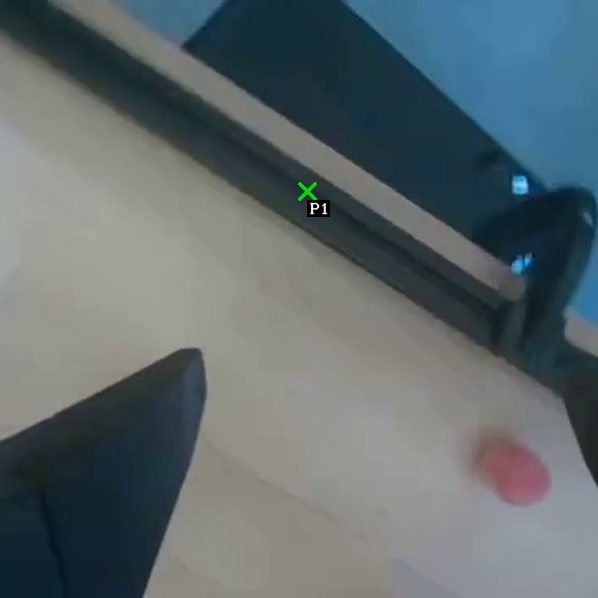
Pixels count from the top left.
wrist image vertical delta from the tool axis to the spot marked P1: 20 mm up.
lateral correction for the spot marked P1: Left.
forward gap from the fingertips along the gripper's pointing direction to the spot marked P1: 123 mm.
